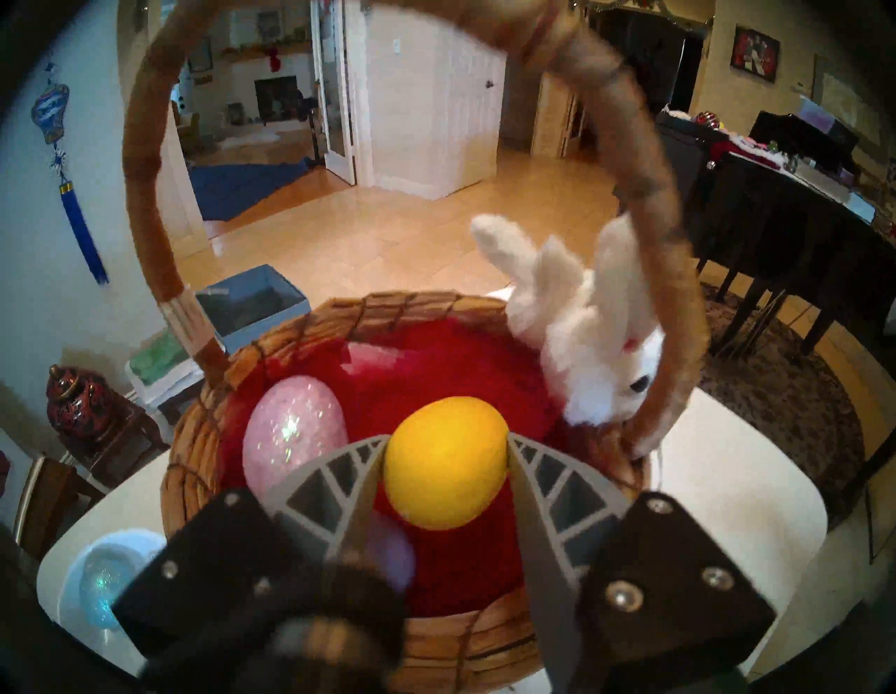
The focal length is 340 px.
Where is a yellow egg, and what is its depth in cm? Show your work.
Pixel: (446, 454)
Endpoints: (442, 529), (447, 398)
Size in pixels = √((447 − 442)² + (529 − 398)²) = 131 px
Physical size ≈ 4.3 cm
Distance = focal length × physical size / size in pixels = 340 × 4.3 / 131 = 11.2 cm
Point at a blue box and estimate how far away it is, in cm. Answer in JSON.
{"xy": [259, 299], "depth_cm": 141.3}
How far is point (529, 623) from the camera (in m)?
0.10
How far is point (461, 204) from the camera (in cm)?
290.6
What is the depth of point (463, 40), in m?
2.34
